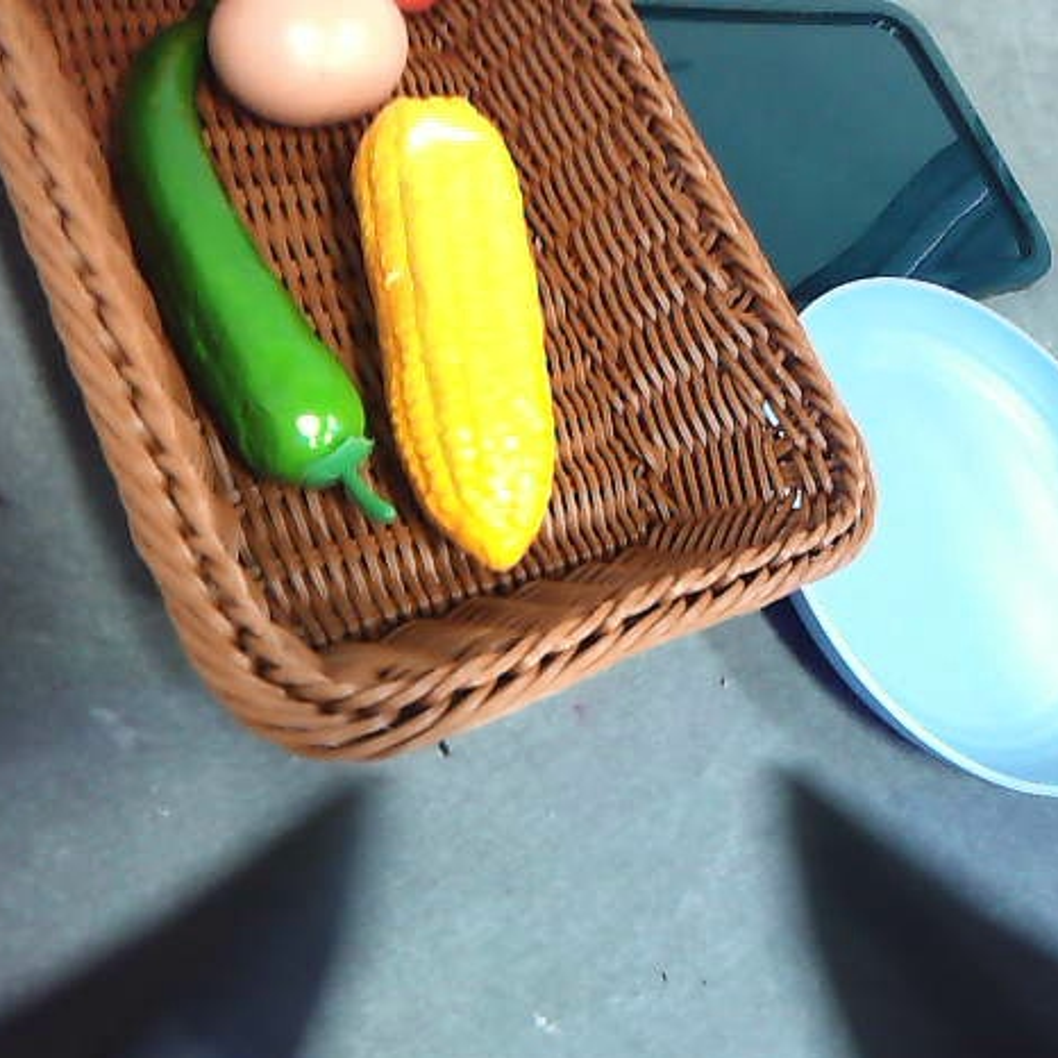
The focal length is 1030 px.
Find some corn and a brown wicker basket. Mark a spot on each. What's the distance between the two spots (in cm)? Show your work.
Corn: at (437, 187), depth ≈ 27.8 cm
Brown wicker basket: at (714, 489), depth ≈ 32.2 cm
Difference across the image ≈ 11.3 cm
Depth difference = 32.2 − 27.8 = 4.4 cm
Straight-line distance = √(difference across the image² + depth difference²) = √(11.3² + 4.4²) = 12.1 cm
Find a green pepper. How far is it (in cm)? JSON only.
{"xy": [280, 391], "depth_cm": 25.0}
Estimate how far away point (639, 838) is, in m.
0.296
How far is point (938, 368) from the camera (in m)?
0.428
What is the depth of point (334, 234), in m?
0.315
